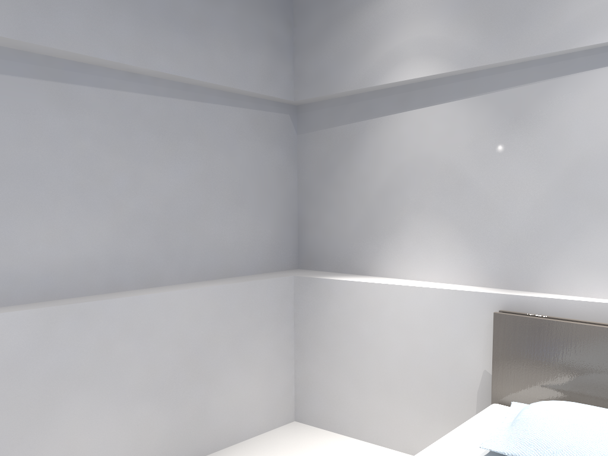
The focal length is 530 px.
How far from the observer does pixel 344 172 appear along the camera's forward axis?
10.7ft

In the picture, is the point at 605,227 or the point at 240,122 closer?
the point at 605,227

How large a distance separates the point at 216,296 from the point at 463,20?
190cm

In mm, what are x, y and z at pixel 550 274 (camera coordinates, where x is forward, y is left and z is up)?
(2460, -1152, -218)

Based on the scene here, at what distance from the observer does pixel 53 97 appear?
2.37 metres

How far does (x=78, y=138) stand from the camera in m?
2.46

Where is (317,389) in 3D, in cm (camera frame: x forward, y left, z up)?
(313, -8, -96)

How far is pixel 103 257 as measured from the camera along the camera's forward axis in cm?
256

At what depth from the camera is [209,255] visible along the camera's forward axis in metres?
3.03

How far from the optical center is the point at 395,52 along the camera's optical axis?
114 inches

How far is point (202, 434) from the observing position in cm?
278

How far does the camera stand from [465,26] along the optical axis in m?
2.63

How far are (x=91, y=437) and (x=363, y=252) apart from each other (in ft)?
5.72

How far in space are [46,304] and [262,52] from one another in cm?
187

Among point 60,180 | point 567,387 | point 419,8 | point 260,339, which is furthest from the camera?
point 260,339

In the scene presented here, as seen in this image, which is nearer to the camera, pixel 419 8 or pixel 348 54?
pixel 419 8

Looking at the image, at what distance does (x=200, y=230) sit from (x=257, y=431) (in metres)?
1.21

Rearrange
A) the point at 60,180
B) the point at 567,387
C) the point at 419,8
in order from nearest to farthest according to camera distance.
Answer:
the point at 567,387 < the point at 60,180 < the point at 419,8

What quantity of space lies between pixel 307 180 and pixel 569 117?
1.63 meters

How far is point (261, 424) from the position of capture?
306cm

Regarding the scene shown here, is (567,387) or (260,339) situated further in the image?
(260,339)

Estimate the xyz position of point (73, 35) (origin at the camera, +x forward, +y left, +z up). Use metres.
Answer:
(2.31, 1.01, 0.84)

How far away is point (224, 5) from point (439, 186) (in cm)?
156
